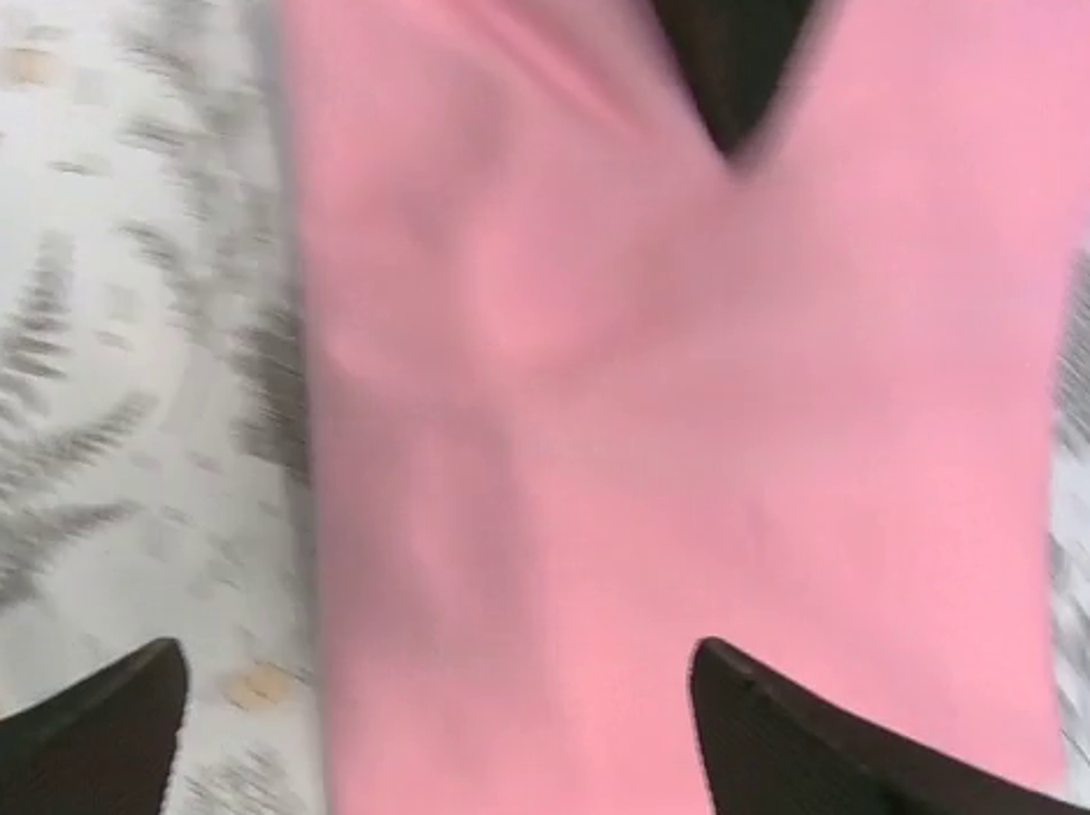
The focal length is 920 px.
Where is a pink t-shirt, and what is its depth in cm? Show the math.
Location: (677, 393)
Opposite edges: (314, 416), (1051, 416)
Size in pixels = 1051 - 314 = 737 px
Actual size ≈ 21.1 cm
Depth = focal length * actual size / size in pixels = 920 * 21.1 / 737 = 26.3 cm
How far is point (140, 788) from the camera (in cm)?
12.7
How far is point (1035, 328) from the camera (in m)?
0.257
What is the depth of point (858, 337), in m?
0.250
